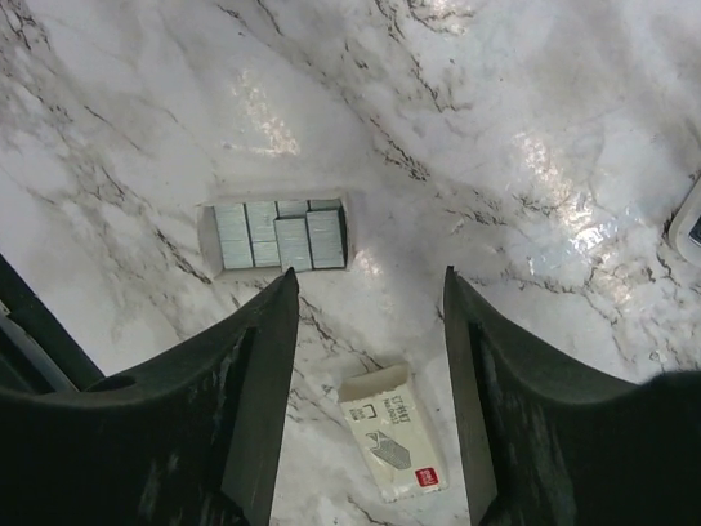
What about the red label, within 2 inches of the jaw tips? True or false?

false

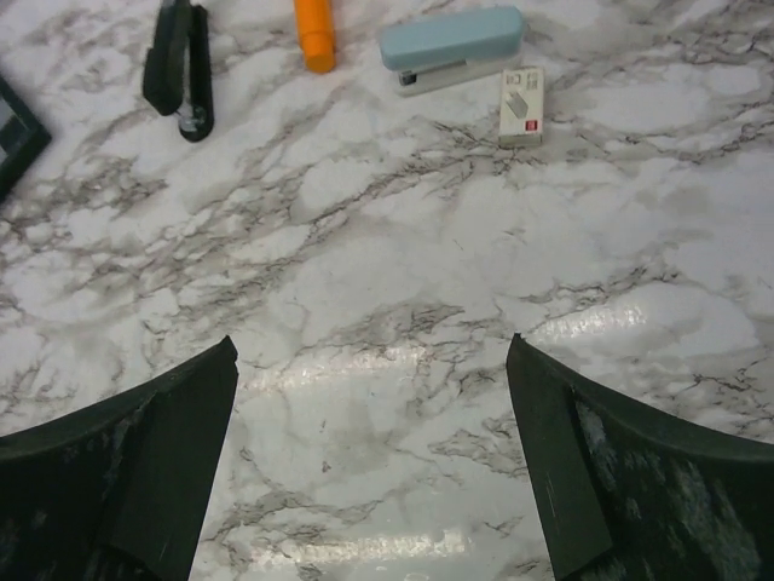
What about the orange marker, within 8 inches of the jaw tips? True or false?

false

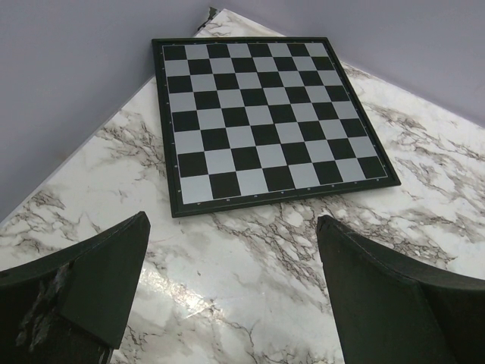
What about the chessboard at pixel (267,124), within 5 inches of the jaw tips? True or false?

false

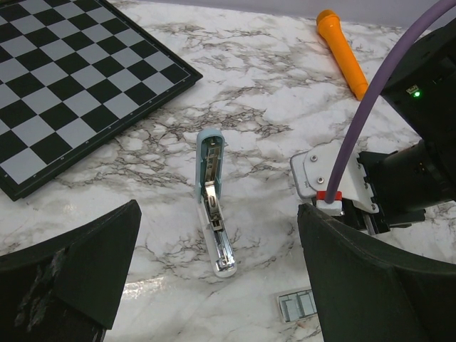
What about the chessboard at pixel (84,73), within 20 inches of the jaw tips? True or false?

true

